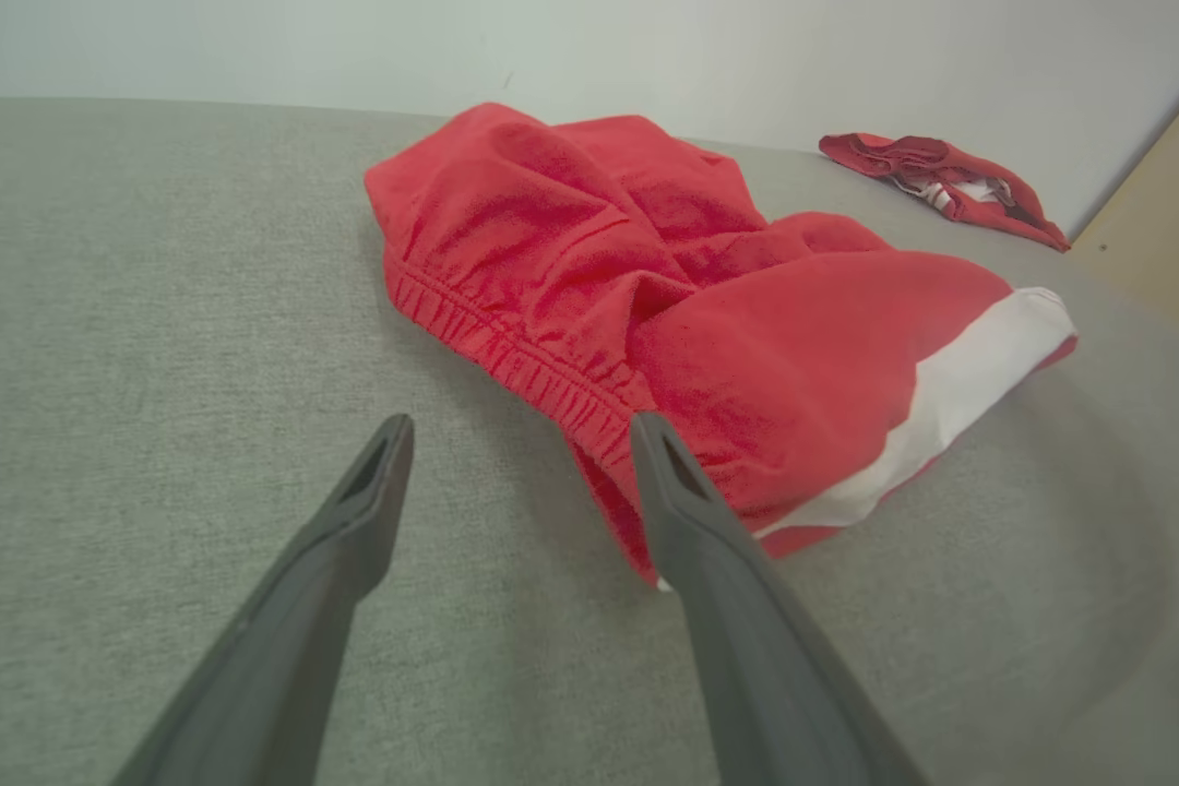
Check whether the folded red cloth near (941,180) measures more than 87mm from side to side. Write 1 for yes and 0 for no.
0
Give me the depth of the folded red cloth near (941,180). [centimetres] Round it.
Approximately 44cm
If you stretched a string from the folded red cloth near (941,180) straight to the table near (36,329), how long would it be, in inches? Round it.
Approximately 25in
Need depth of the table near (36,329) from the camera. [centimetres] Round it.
Approximately 18cm
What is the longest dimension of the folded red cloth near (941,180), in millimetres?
Approximately 225mm
